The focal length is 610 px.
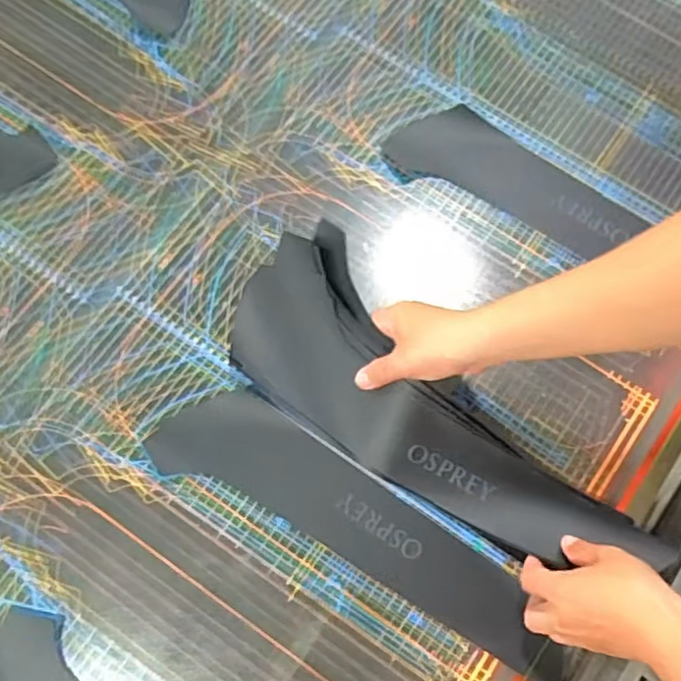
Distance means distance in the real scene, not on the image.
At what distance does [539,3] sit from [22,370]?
0.704m

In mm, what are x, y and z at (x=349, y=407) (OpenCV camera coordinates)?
(13, 67, 586)

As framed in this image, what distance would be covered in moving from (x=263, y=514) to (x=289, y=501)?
0.087 feet

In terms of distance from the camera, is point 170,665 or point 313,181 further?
point 313,181

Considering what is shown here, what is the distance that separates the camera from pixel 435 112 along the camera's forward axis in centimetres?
70.6

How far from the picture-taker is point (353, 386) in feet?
1.916

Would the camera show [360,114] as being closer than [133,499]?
No

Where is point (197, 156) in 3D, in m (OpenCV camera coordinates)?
(-0.148, -0.193, 0.723)

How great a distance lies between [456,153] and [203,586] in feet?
1.684

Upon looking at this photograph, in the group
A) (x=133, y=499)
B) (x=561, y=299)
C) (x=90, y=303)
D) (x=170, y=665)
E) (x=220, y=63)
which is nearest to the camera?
(x=561, y=299)

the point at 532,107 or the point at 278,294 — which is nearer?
the point at 278,294

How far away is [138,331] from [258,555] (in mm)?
261

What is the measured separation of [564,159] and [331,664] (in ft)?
1.891

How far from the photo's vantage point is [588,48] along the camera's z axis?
717mm

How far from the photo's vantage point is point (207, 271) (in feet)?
2.215

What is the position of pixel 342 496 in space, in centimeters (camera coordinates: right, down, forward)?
(0.5, 15.4, 58.4)

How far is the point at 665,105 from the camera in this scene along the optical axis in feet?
2.245

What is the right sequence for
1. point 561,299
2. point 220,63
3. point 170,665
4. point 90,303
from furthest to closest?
point 220,63 > point 90,303 > point 170,665 > point 561,299

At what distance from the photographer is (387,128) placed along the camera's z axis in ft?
2.322

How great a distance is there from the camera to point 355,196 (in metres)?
0.687

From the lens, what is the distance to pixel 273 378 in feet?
1.995

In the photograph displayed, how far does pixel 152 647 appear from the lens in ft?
1.825

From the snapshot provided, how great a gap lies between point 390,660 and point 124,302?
0.446 meters
